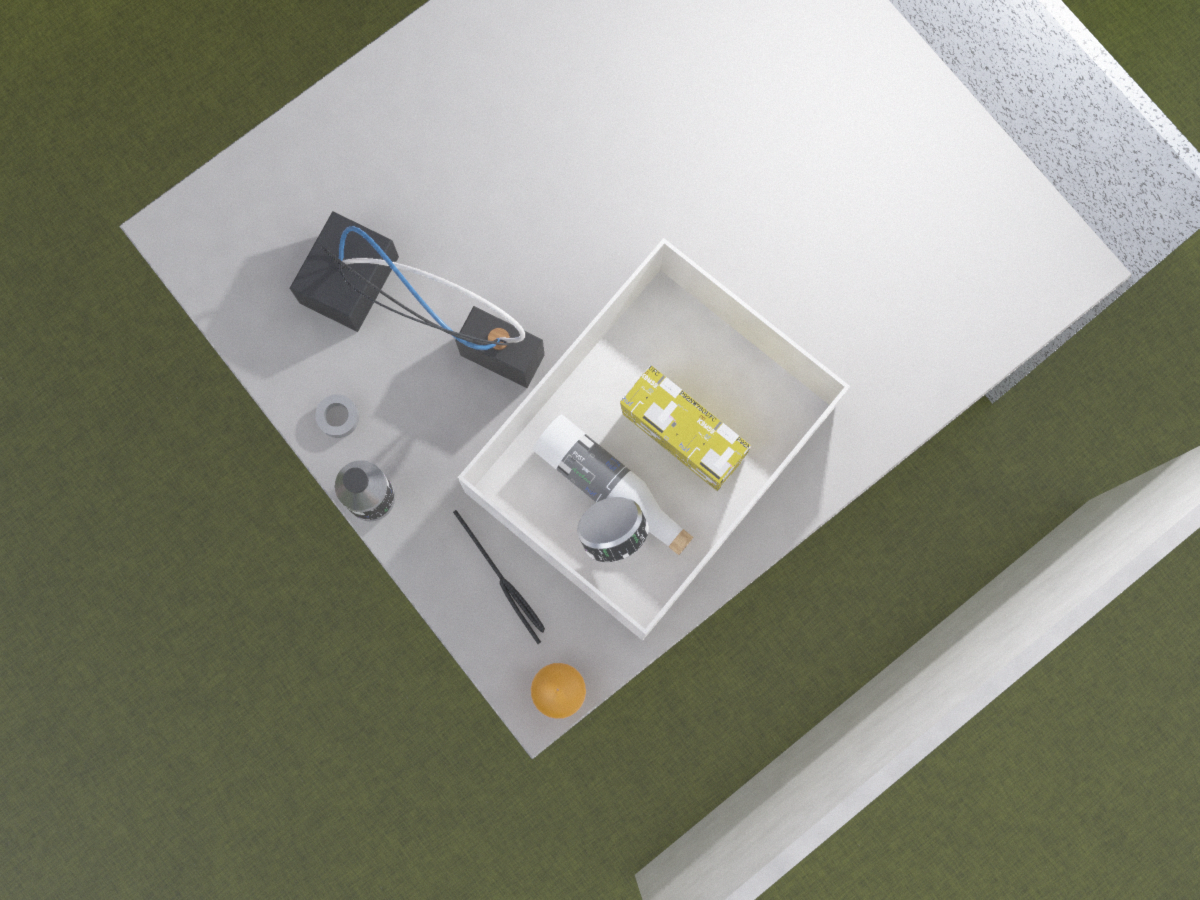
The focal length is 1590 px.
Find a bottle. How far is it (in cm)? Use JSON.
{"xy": [604, 477], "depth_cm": 201.4}
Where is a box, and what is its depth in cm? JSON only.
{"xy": [684, 428], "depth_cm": 198.0}
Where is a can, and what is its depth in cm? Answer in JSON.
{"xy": [612, 529], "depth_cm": 195.2}
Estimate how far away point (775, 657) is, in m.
2.815
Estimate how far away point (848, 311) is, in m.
2.120
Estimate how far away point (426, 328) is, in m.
2.113
